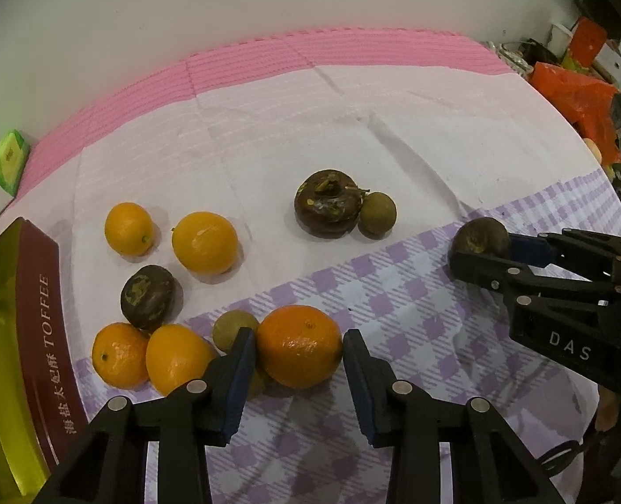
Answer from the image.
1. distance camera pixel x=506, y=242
It's about 13.8 centimetres away.
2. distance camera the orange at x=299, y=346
It's about 10.7 centimetres away.
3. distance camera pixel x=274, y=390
It's about 12.9 centimetres away.
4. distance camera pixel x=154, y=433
It's about 5.7 centimetres away.
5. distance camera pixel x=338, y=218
It's about 15.8 centimetres away.
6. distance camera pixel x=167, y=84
It's about 27.0 centimetres away.
